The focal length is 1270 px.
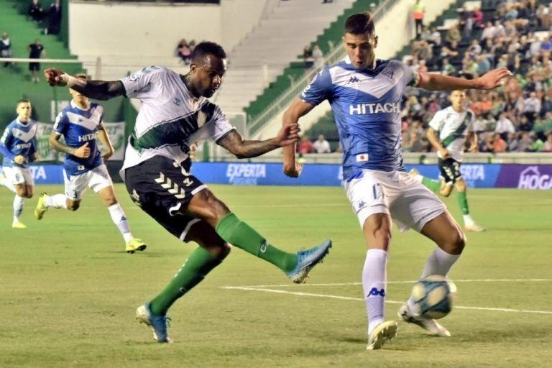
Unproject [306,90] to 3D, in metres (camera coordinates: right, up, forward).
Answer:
(0.23, 0.70, 9.55)

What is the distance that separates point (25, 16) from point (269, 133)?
38.2 feet

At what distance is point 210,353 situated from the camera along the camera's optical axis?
8.60 m

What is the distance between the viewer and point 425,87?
394 inches

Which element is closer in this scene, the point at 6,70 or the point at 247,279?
the point at 247,279

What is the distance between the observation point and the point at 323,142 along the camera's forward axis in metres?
43.7

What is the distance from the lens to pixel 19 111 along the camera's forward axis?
23.5m

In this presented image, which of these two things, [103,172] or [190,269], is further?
[103,172]

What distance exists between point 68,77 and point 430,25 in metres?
40.5

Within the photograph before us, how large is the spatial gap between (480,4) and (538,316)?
121ft

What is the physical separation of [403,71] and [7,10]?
43.1 m

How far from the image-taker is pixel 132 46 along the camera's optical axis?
52.7m

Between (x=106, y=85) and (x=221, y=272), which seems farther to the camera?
(x=221, y=272)

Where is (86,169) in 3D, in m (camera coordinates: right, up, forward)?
(-2.78, 0.22, 18.62)

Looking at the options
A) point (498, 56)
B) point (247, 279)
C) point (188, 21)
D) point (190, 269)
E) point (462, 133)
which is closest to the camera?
point (190, 269)

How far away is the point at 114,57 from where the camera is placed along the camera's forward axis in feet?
168

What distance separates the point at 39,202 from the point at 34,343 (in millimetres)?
11358

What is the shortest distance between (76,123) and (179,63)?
1298 inches

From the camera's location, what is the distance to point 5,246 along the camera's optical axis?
1845cm

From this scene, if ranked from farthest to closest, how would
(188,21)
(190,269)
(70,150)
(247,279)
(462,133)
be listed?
(188,21) > (462,133) > (70,150) > (247,279) > (190,269)

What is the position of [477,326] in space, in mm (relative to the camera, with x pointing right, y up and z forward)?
(1612, -1141, 10141)

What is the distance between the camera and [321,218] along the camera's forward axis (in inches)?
995

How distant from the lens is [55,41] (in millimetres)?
50875
